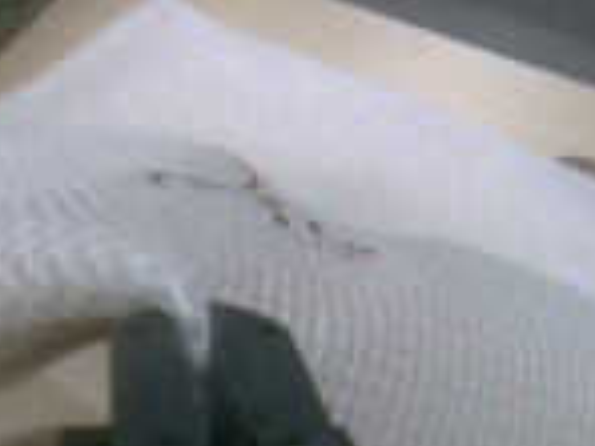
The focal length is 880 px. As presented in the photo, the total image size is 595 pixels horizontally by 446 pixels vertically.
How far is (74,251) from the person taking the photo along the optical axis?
12.1cm

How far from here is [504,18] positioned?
1957 mm

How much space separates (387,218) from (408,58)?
12.9cm

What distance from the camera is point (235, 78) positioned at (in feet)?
1.439

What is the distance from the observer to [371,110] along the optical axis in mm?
443

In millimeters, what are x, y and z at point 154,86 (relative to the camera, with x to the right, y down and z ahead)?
(-70, -66, 425)

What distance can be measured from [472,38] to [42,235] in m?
1.828

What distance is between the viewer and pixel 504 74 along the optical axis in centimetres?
49.7

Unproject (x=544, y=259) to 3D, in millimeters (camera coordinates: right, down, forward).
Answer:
(100, 16, 395)

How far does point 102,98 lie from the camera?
16.30 inches

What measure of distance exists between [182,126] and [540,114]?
18.4 centimetres

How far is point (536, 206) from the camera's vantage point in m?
0.418

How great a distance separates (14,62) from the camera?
0.424 meters

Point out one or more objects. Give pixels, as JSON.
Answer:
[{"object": "mesh hem", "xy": [66, 263]}]
